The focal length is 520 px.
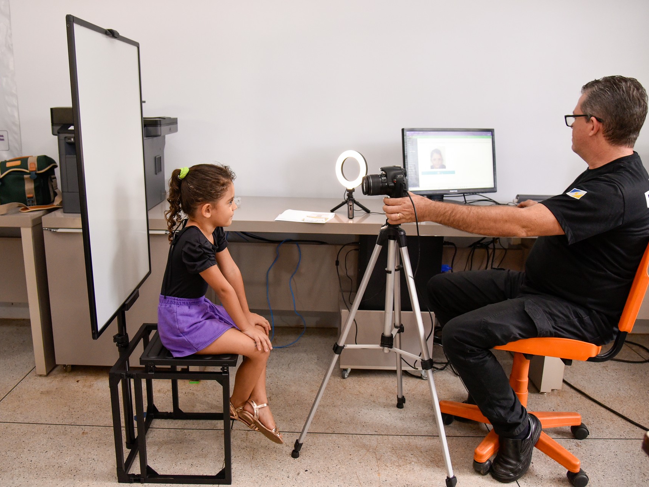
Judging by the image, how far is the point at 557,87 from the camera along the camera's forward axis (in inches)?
109

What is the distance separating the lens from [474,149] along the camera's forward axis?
265 cm

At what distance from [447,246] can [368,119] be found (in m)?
0.82

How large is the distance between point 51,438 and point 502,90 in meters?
2.63

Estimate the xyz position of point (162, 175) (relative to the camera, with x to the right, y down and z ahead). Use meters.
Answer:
(-0.84, -0.36, 2.71)

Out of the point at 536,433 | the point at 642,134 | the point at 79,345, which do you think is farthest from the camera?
the point at 642,134

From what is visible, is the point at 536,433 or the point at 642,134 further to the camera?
the point at 642,134

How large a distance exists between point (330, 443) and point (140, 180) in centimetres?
125

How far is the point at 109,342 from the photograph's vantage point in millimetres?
2368

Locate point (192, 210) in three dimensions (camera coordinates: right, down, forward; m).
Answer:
(-0.45, -0.11, 1.77)

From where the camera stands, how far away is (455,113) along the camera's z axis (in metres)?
2.79

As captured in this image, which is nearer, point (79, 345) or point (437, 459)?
point (437, 459)

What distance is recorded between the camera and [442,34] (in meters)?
2.70

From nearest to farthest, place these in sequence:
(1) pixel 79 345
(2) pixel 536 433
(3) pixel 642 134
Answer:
1. (2) pixel 536 433
2. (1) pixel 79 345
3. (3) pixel 642 134

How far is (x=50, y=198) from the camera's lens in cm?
245

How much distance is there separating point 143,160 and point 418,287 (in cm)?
139

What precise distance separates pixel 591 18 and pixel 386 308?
1958 mm

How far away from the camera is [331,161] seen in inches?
112

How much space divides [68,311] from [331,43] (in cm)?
183

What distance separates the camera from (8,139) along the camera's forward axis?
2.79 m

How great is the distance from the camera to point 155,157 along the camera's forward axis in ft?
8.37

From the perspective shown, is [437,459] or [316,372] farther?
[316,372]

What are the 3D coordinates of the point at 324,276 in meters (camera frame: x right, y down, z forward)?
(0.00, 0.18, 2.90)
